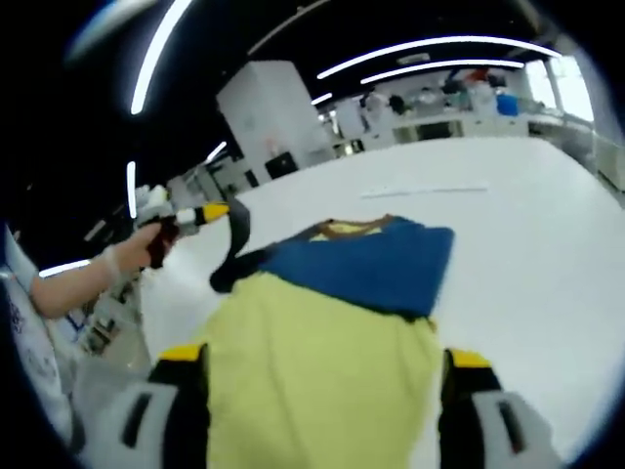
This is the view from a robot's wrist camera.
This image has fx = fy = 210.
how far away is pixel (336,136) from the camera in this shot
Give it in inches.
roughly 94.6 in
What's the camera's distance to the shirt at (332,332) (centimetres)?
roughly 20.1 cm
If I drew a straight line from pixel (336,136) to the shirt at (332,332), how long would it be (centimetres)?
roughly 273.6 cm
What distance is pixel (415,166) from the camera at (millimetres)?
roughly 522 mm
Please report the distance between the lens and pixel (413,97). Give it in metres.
roughly 3.992 m
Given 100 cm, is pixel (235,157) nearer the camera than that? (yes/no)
no
